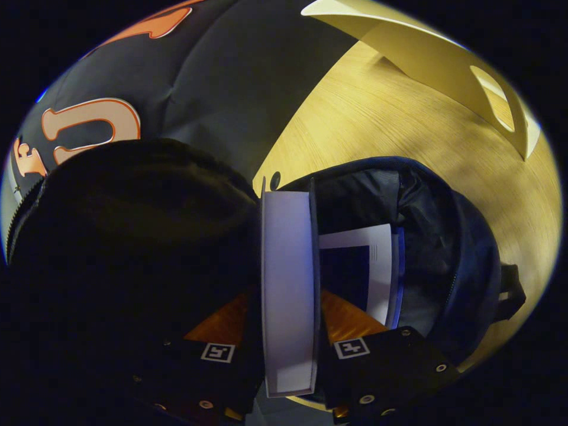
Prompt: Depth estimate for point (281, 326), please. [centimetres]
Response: 9.6 cm

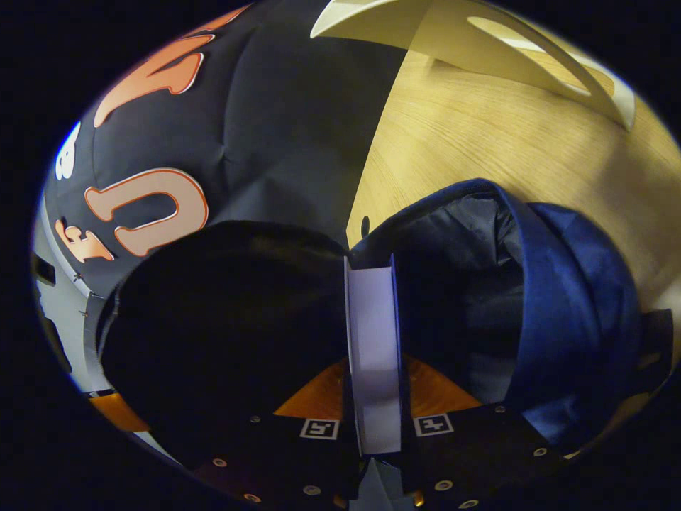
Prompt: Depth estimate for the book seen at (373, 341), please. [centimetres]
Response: 13.1 cm

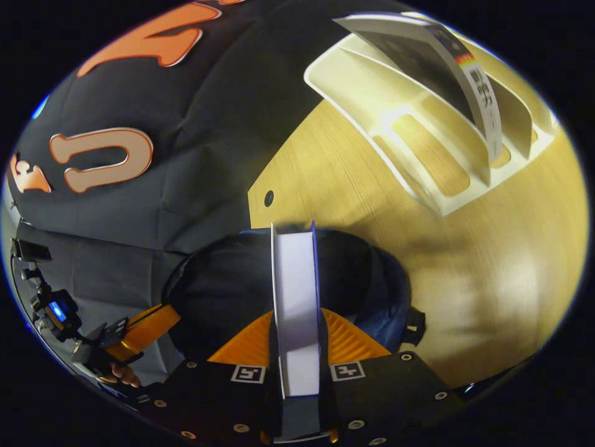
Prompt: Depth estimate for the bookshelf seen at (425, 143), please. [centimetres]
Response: 25.8 cm

